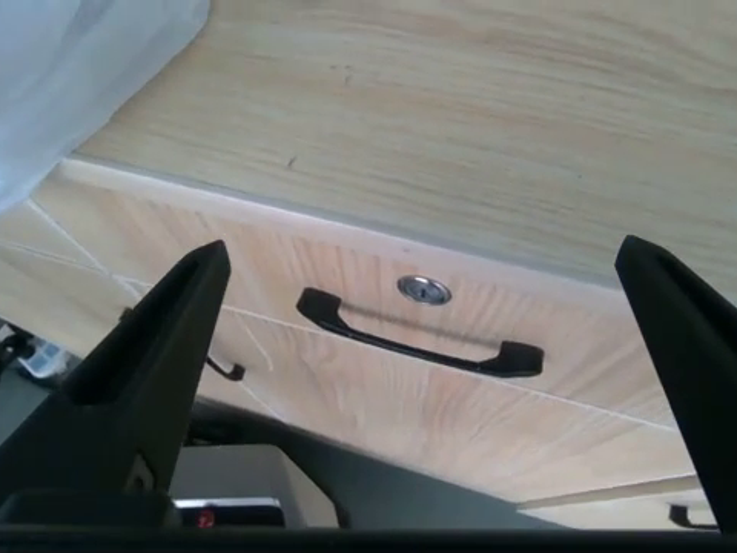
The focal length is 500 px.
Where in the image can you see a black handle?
(515, 361)

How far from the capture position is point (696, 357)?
3.37 inches

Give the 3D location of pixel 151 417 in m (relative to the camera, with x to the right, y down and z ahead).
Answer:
(-0.034, 0.022, 0.081)

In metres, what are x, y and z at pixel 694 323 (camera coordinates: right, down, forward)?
(0.059, 0.008, 0.087)

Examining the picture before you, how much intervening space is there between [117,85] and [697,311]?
22.9 cm

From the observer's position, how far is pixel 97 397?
0.080m

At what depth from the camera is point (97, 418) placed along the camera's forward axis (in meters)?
0.073

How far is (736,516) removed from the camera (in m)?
0.076

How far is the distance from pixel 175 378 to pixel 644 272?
9.7cm

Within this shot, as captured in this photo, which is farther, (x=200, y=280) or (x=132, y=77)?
(x=132, y=77)

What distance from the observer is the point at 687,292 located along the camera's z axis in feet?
0.317

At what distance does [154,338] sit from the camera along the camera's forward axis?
9.1 centimetres

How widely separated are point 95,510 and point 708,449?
0.093 meters

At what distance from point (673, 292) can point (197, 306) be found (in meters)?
0.094

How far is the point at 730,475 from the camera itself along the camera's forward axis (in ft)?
0.254

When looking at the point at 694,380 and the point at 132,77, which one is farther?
the point at 132,77

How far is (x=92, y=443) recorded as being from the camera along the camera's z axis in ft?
0.227
